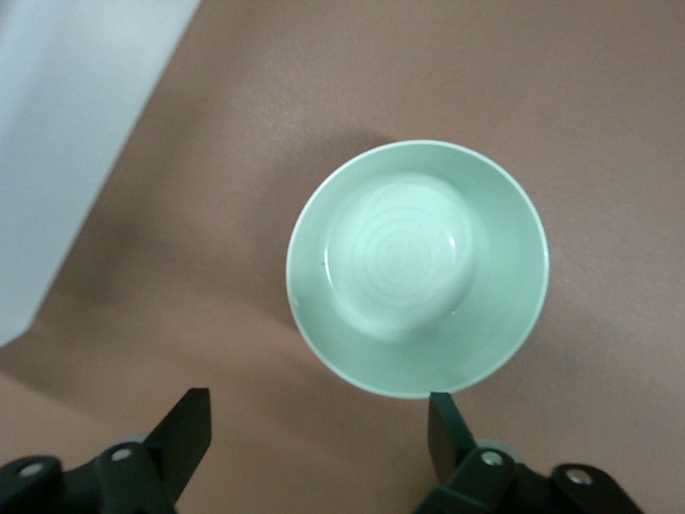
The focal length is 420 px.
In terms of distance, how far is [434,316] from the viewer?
23.7cm

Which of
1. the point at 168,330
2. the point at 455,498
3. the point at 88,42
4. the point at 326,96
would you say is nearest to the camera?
the point at 455,498

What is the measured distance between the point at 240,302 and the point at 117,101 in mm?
117

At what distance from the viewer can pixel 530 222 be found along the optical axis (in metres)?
0.192

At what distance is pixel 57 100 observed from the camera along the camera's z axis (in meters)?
0.150

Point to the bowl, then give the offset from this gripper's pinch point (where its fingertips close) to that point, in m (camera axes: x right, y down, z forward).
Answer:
(419,280), offset (0.051, -0.052, 0.069)

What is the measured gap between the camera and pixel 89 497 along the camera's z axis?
10.0cm

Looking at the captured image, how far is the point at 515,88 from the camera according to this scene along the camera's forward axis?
21.7 centimetres

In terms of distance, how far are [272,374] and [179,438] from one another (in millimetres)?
118

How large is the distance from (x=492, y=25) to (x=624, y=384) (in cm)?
22.1

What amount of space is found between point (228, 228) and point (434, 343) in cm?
13.0

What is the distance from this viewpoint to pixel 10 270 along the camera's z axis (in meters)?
0.186

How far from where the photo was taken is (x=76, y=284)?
0.231 m

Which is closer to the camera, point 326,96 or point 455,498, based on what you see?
point 455,498

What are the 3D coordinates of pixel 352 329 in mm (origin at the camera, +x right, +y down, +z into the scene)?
(4, 38, 234)

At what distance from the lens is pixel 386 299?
9.25 inches

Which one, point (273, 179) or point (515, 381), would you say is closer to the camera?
point (273, 179)

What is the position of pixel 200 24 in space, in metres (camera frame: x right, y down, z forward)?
(-0.074, -0.121, 0.209)
